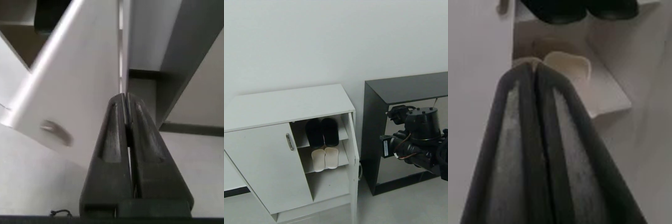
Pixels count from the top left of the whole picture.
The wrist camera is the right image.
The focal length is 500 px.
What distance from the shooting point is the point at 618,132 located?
842 millimetres

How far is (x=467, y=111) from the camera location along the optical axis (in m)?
0.56

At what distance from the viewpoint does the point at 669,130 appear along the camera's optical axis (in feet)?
2.31

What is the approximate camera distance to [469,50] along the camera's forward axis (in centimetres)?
50.4

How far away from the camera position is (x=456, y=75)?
519 mm

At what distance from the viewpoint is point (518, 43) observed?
2.670ft

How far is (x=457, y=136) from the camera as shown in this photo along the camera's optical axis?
584 millimetres

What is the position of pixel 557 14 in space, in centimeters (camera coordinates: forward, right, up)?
(57.3, -0.5, 11.2)

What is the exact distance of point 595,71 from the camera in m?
0.83

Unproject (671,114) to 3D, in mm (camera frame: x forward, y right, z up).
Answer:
(693, 145, -3)

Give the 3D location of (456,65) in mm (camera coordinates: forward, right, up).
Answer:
(509, -109, 48)

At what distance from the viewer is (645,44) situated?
707 mm
